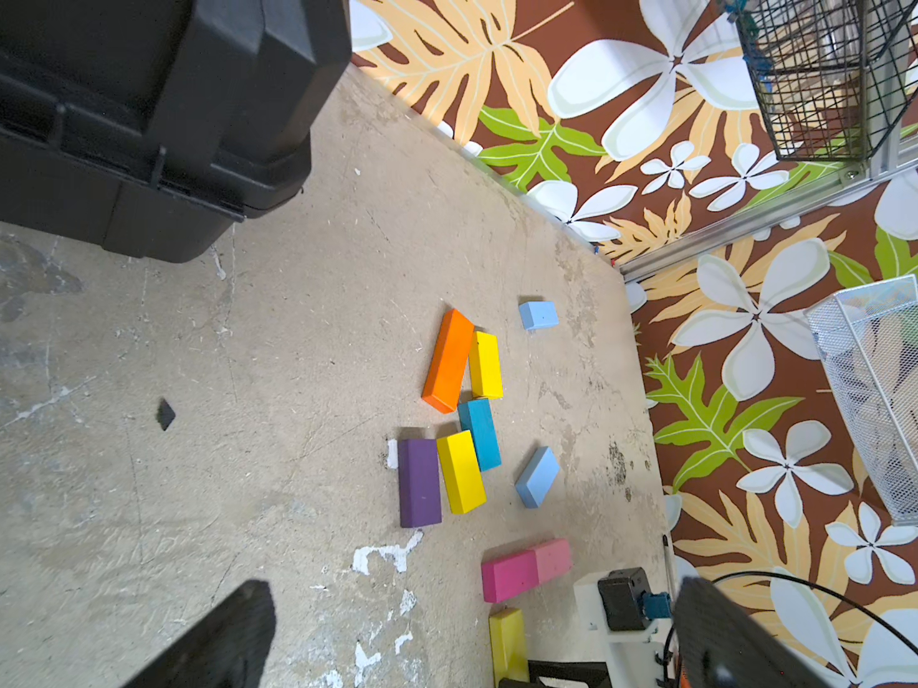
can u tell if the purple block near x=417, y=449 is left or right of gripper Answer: left
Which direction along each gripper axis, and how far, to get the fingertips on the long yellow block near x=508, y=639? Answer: right: 2.2 centimeters / down: 25.4 centimeters / forward: 15.0 centimeters
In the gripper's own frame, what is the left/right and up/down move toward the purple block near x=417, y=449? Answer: left: 4.9 centimeters / down: 10.9 centimeters
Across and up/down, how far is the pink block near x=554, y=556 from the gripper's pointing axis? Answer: right: 7.2 centimeters / down: 25.6 centimeters
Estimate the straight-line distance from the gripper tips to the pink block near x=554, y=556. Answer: 35.1 centimeters
